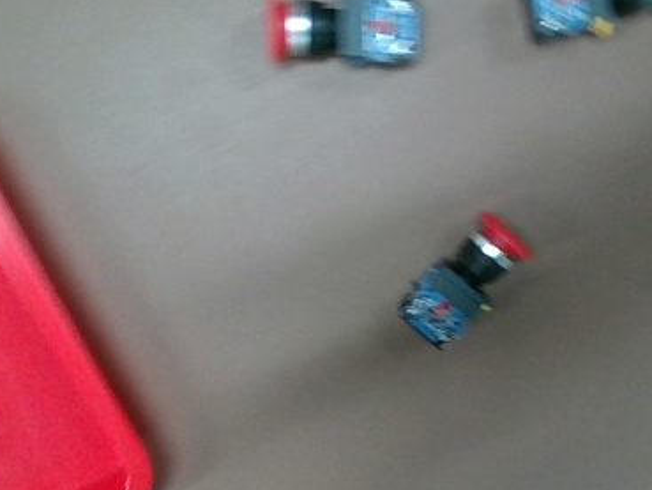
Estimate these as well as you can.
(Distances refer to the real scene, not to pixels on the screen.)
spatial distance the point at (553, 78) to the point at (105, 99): 25.8 centimetres.
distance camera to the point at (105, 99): 40.1 centimetres.
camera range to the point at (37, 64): 39.9 centimetres.
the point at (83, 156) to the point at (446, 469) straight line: 29.0 centimetres.
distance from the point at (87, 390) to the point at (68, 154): 13.5 centimetres.
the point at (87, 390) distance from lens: 39.6 centimetres.
